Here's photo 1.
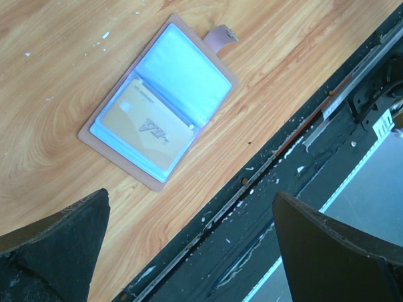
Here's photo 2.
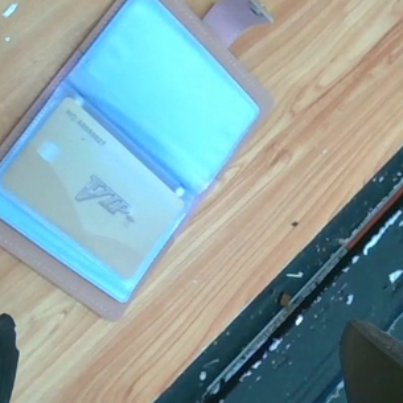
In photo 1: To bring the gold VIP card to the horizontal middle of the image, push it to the right.
